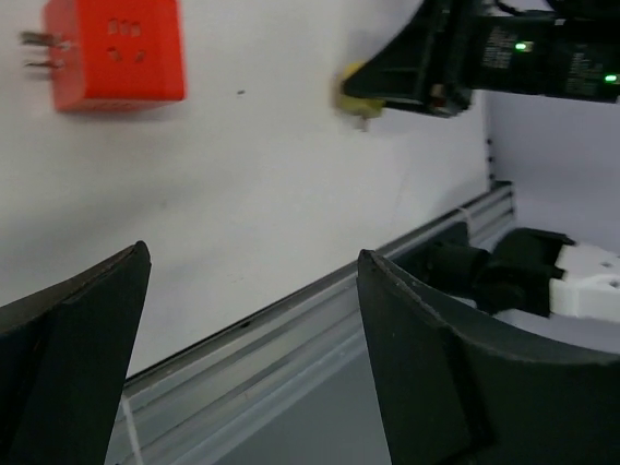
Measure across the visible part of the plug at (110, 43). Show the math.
Actual size ≈ 8.7 cm
Endpoints: (24, 43), (181, 43)
Apparent size = 181 − 24 = 157 px
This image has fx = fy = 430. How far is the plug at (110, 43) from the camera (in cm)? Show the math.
Depth = focal length × actual size / apparent size = 430 × 8.7 / 157 = 23.8 cm
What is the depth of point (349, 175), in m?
0.441
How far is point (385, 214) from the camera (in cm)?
48.8
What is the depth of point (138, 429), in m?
0.298
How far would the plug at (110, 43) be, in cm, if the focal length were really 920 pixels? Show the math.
Depth = focal length × actual size / apparent size = 920 × 8.7 / 157 = 51.0 cm
